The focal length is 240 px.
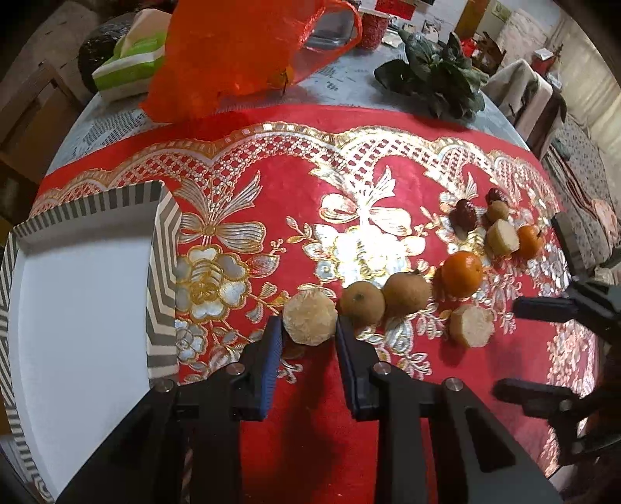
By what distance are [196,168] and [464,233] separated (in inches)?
8.92

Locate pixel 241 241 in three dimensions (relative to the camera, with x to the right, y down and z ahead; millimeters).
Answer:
(-42, -12, 147)

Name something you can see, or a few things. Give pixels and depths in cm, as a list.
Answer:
- red cloth (311,446): 10.8 cm
- striped tray (163,271): 11.2 cm

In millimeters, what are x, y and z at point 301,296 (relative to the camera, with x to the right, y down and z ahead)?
(-4, 18, 119)

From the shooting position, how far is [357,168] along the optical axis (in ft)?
0.585

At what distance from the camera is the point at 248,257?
0.144 m

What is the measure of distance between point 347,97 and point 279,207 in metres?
0.182

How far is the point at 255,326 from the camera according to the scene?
0.428 feet

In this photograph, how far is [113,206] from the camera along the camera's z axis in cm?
11.9

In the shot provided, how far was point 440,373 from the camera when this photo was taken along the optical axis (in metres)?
0.130

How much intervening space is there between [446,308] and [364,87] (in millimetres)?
279

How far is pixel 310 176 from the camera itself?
0.559 feet

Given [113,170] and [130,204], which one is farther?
[113,170]

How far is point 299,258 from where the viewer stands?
0.483ft

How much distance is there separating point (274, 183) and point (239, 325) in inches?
3.97

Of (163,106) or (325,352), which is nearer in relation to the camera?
(325,352)

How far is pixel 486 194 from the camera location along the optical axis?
19.4 cm
